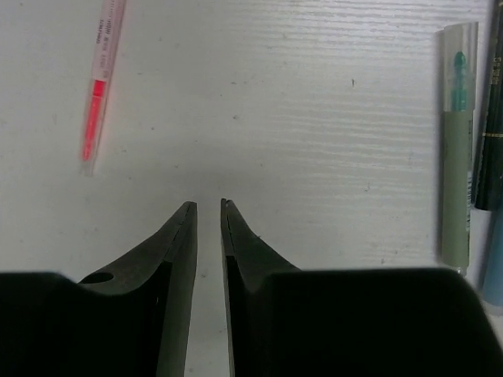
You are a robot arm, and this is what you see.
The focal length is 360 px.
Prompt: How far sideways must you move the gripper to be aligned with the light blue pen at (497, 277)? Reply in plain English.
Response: I'd say 138 mm right.

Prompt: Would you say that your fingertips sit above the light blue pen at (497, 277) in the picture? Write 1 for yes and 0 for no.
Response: 1.

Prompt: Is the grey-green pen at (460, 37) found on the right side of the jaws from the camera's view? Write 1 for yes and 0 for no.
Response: 1

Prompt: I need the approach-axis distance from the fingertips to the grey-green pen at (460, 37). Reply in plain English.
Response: About 62 mm, forward only.

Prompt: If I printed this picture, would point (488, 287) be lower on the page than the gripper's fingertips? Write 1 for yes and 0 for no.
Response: 1.

